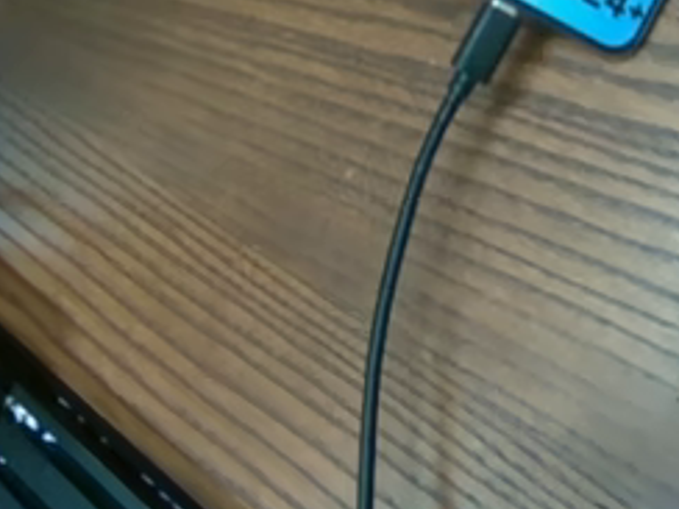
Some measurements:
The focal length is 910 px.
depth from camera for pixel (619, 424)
I'd estimate 24.5 cm.
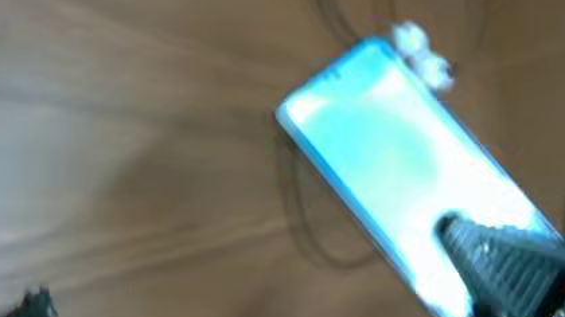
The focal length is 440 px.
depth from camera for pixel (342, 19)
I'd estimate 56.7 cm.
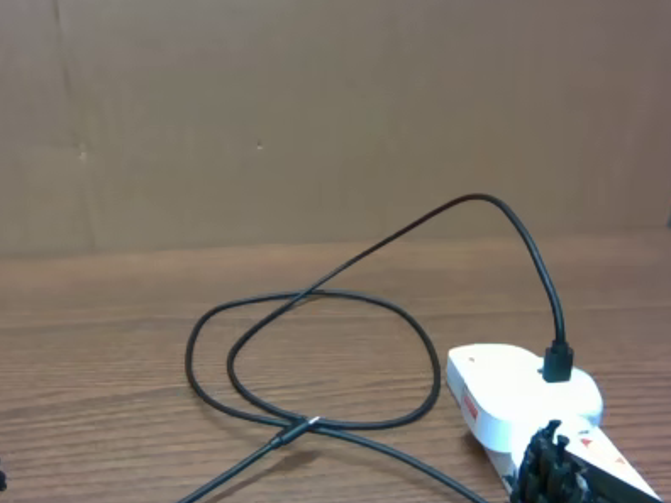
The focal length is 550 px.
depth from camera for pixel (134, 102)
I'd estimate 55.5 cm.
